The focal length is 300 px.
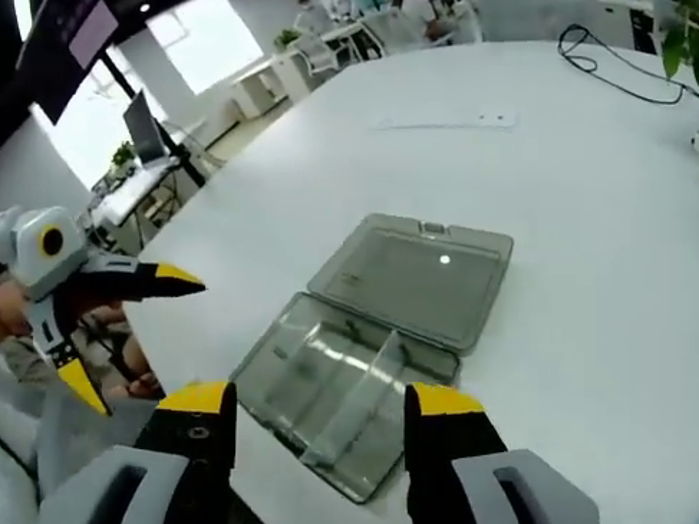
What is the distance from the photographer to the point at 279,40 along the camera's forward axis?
130.03 inches

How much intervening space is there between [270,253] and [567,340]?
14.73 inches

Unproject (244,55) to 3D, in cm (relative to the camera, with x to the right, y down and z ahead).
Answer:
(-177.4, -366.2, 423.6)

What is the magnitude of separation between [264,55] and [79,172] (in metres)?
3.798

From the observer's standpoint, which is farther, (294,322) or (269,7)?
(269,7)

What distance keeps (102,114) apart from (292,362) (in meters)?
4.971

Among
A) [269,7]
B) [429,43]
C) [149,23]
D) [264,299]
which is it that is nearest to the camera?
[264,299]

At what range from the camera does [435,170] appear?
0.394 meters

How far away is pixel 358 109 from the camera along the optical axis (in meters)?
0.665

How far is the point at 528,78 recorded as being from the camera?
475 mm

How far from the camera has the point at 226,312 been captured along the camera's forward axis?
37.3 cm

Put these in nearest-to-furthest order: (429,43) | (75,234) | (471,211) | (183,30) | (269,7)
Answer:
1. (75,234)
2. (471,211)
3. (429,43)
4. (183,30)
5. (269,7)

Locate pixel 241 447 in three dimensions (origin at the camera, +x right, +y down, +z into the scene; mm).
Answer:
(-97, 177, 236)

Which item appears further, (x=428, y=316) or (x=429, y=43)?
(x=429, y=43)

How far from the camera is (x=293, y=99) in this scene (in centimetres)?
364.1

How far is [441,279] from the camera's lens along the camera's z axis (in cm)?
25.3

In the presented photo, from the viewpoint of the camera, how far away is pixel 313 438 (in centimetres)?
22.1

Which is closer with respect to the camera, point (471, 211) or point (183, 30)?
point (471, 211)

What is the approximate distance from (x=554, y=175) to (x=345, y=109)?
1.837ft

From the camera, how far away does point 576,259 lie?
227 millimetres

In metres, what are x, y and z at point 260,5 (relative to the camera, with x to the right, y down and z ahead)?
(-1.555, -4.880, 4.047)

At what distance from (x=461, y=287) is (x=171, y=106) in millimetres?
5162

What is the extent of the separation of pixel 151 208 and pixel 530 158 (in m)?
4.041
